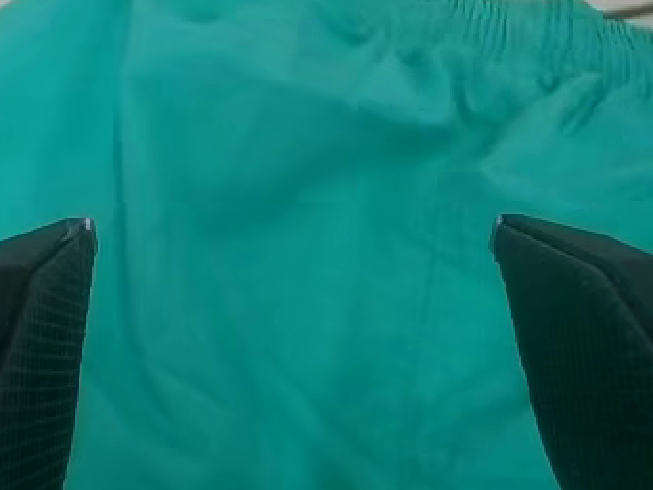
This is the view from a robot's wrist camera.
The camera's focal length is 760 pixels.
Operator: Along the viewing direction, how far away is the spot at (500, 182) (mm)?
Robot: That's 202 mm.
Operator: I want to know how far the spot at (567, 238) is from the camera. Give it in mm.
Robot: About 95 mm.
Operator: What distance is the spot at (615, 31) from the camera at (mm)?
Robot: Approximately 248 mm.
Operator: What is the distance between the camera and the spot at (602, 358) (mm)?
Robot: 81 mm, roughly.
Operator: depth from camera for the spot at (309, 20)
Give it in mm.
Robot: 227 mm from the camera.
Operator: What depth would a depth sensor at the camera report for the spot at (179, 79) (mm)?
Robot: Estimated at 195 mm.
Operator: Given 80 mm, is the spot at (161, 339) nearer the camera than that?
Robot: no
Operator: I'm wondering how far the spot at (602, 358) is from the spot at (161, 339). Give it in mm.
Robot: Straight line: 111 mm.
